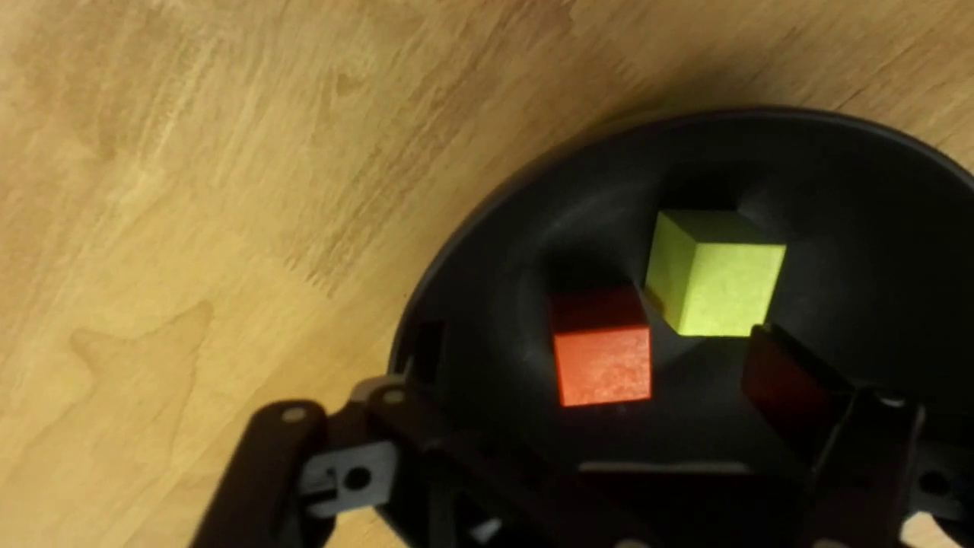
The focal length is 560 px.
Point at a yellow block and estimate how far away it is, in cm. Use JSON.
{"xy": [731, 291], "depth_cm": 17.7}
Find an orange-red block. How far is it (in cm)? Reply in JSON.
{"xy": [605, 367], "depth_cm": 18.7}
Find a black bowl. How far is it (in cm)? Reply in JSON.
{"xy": [876, 193], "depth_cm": 16.6}
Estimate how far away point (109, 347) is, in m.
0.229
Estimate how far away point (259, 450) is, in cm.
9.7
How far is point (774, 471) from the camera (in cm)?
20.9
